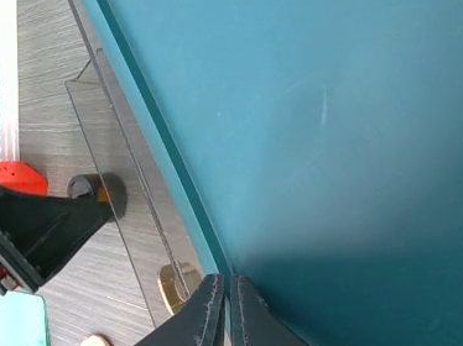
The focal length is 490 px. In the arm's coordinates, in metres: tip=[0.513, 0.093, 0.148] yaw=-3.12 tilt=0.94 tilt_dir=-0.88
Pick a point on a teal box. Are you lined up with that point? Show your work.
Teal box: pixel (395, 116)
Going straight down, the gripper lands at: (226, 284)
Offset right in the picture ≈ 0.049 m
Offset up in the picture ≈ 0.050 m
Picture right, in the arm's axes = (cos(yaw), sin(yaw)) = (cos(-3.12), sin(-3.12)) = (-1.000, -0.022)
Picture up, in the arm's axes = (-sin(yaw), cos(yaw)) = (0.022, -1.000)
Move = offset right × picture right + offset up × picture up = 0.049 × (-1.000, -0.022) + 0.050 × (0.022, -1.000) = (-0.048, -0.051) m
Target = tip + move = (0.513, 0.093) + (-0.048, -0.051) = (0.465, 0.042) m
Length of the move = √((-0.048)² + (-0.051)²) = 0.070 m
Lined up (within 0.02 m)? 0.070 ≥ 0.02, so no
